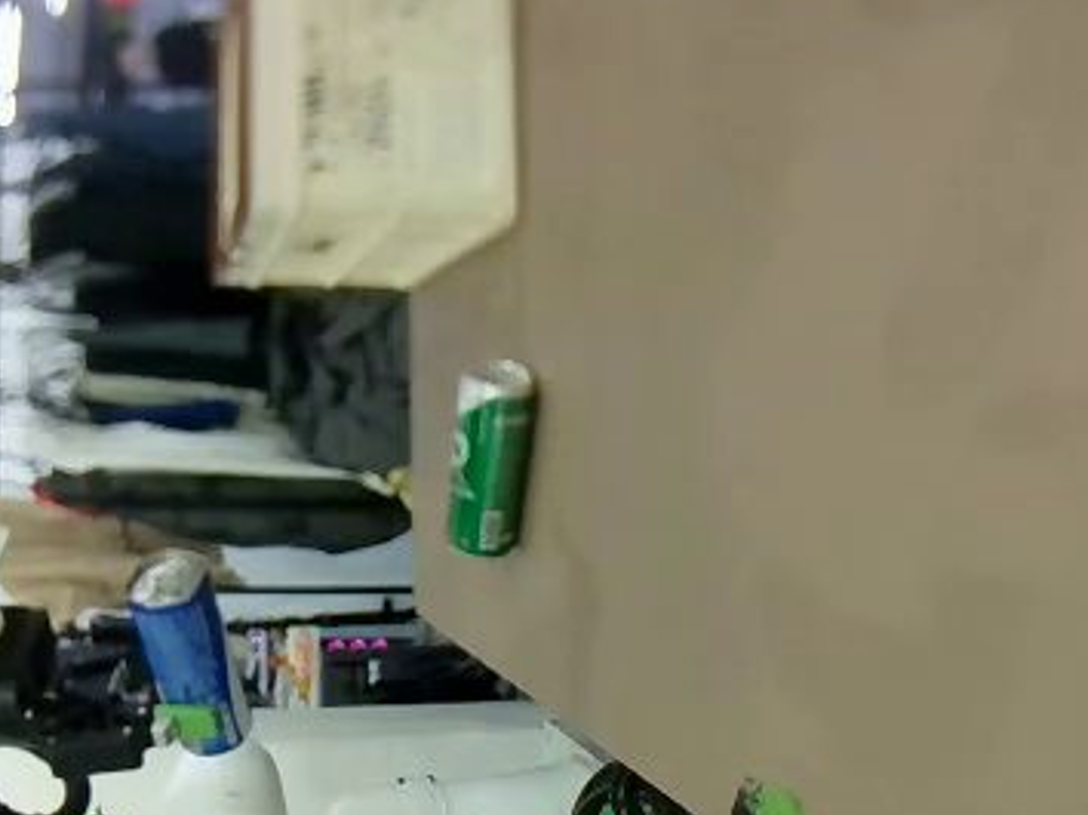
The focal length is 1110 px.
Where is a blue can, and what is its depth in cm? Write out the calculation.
Pixel: (173, 598)
Endpoints: (153, 665), (227, 643)
Size in pixels = sqrt((227 - 153)^2 + (665 - 643)^2) = 77 px
Real size ≈ 4.7 cm
Distance from the camera = focal length * real size / size in pixels = 1110 * 4.7 / 77 = 67.8 cm
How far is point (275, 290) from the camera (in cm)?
213.5
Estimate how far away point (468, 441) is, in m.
0.789
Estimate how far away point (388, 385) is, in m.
1.984
